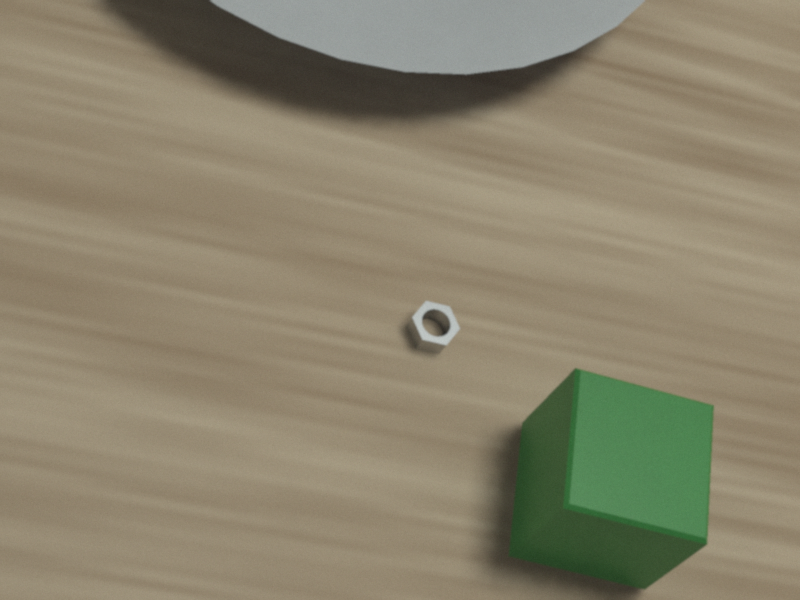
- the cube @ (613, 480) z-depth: 15 inches
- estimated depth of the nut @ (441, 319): 17 inches
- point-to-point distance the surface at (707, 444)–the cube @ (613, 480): 1 inch
